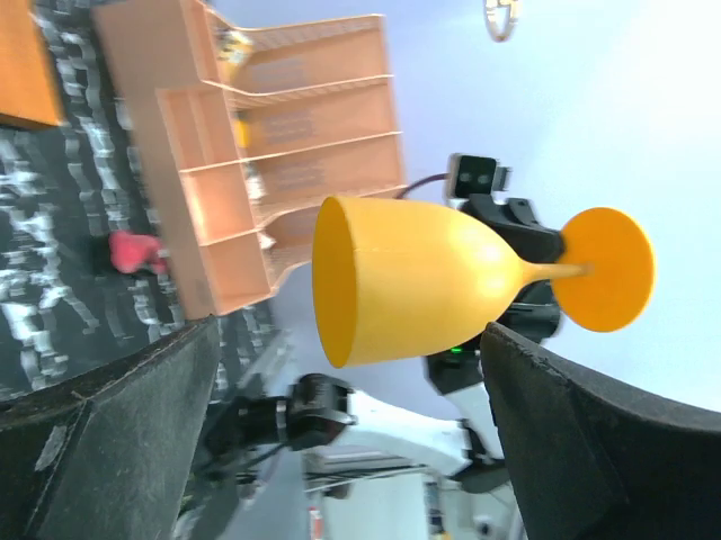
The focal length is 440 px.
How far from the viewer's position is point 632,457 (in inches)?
2.59

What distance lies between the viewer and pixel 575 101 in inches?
28.89

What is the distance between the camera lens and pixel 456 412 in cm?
88.7

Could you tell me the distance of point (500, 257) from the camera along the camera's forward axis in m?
0.204

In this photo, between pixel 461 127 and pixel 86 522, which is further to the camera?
pixel 461 127

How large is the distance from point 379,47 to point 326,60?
8.5cm

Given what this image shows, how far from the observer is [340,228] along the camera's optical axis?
0.610ft

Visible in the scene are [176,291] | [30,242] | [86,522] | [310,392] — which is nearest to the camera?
[86,522]

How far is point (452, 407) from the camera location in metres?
0.885

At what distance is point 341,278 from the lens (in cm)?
18.7

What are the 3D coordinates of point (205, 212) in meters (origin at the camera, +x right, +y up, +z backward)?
(-0.174, 0.072, -0.521)

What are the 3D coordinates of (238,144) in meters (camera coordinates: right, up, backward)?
(-0.130, 0.146, -0.500)

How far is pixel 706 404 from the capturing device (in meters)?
0.839

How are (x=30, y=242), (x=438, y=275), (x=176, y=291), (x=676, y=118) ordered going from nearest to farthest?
(x=438, y=275) → (x=30, y=242) → (x=176, y=291) → (x=676, y=118)

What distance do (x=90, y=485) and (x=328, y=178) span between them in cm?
70.4

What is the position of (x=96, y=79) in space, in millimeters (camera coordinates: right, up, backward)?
(-237, 179, -403)

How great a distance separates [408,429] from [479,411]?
10.5 centimetres

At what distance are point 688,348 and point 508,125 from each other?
0.540 meters

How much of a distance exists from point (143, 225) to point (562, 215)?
0.675 meters

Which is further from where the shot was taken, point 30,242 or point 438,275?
point 30,242

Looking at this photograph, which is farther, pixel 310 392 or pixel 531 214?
pixel 310 392

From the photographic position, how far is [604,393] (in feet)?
0.269

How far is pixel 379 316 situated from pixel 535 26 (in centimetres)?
75.1
